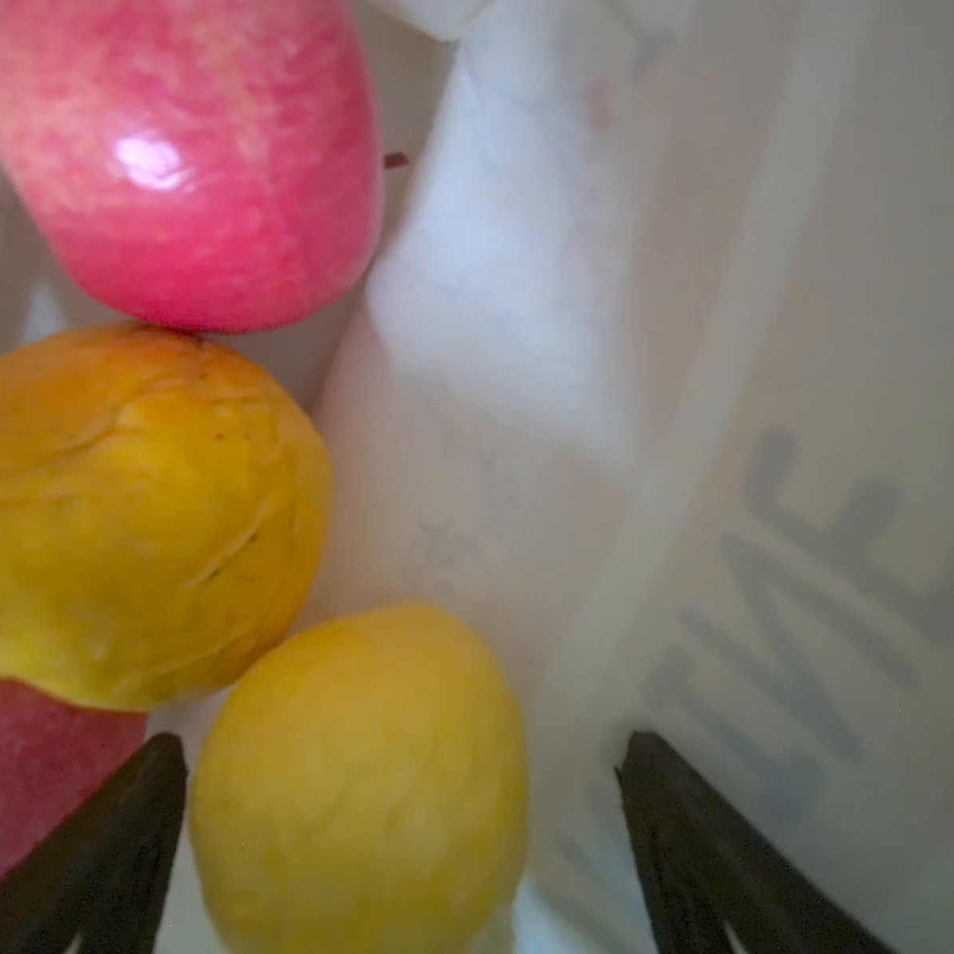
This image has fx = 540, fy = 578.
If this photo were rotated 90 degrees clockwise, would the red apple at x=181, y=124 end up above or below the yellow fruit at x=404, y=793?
Above.

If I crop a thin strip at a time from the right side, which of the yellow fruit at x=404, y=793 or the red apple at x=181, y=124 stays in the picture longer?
The red apple.

